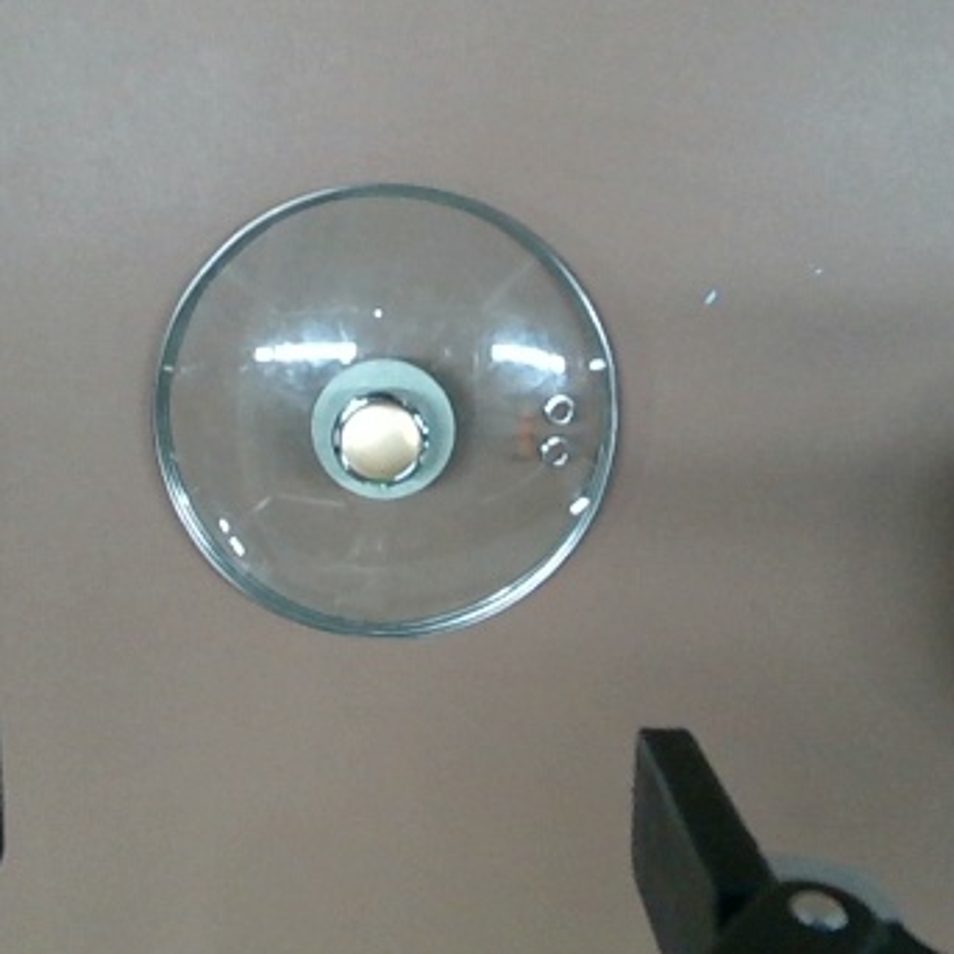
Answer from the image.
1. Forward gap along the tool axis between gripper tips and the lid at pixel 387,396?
About 349 mm along the axis.
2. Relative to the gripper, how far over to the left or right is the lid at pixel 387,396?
Should be 10 mm to the right.
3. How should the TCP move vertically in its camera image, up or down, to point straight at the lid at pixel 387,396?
That's a move up.
